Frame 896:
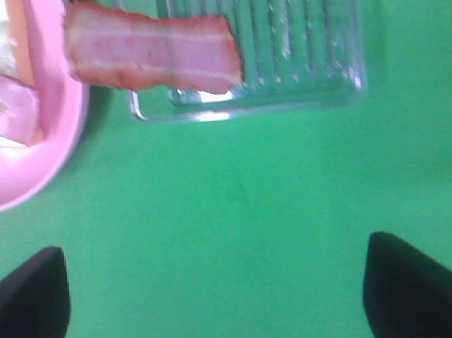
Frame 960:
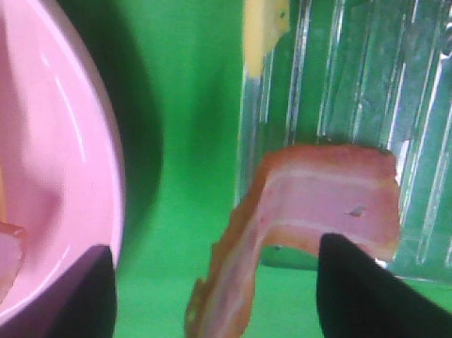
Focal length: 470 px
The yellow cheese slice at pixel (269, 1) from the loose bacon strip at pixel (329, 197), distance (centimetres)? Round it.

11 cm.

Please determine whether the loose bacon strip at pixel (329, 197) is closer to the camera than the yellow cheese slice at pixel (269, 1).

No.

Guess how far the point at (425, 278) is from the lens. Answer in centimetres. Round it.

20 cm.

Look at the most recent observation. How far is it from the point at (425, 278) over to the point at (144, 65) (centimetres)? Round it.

14 cm.

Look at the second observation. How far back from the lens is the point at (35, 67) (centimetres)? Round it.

17 cm.

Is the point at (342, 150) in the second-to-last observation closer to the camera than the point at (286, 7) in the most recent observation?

No.

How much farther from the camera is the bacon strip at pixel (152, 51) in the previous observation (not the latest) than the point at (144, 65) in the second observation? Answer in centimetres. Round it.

10 cm.

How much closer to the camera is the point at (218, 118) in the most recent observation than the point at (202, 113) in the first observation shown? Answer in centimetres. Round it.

14 cm.

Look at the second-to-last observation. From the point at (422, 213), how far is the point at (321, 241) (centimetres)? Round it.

6 cm.

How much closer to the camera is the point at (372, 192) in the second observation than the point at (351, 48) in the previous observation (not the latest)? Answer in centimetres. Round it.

10 cm.

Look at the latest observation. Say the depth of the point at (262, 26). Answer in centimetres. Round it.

9 cm.

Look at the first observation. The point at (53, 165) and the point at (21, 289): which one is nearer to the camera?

The point at (21, 289).

